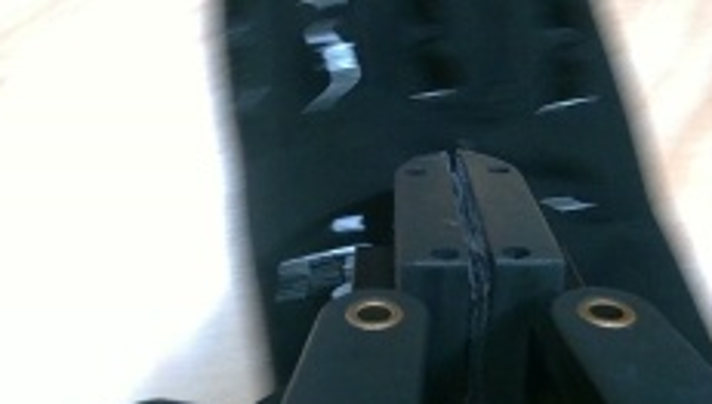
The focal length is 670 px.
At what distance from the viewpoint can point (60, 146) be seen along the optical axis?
0.155 m

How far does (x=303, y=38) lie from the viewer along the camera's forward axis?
161 mm

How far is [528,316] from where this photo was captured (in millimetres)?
81

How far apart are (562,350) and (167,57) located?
129 millimetres

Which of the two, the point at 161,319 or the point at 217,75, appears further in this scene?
the point at 217,75

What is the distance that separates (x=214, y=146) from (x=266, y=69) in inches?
0.85

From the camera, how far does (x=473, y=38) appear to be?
0.168 metres

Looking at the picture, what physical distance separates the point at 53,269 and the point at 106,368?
24mm

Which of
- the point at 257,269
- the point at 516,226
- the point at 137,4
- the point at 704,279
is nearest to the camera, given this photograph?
the point at 516,226

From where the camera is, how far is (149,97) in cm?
16.2

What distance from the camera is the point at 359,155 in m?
0.144

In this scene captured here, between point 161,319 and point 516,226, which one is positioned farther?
point 161,319

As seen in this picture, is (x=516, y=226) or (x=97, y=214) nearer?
(x=516, y=226)

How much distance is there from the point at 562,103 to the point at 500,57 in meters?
0.019

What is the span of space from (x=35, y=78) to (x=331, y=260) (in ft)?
0.284

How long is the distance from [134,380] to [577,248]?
94 mm

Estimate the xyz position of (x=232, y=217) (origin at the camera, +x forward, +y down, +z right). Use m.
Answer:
(0.150, 0.004, -0.027)

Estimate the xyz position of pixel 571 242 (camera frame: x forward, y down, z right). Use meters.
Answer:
(0.140, 0.009, 0.046)

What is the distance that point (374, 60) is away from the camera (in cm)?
16.1

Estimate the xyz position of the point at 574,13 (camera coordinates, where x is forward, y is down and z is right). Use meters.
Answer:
(0.174, -0.050, 0.058)

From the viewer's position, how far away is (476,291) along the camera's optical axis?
83mm

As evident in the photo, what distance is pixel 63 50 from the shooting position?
0.542 ft

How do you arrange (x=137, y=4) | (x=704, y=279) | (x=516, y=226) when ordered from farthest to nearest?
(x=137, y=4) > (x=704, y=279) > (x=516, y=226)
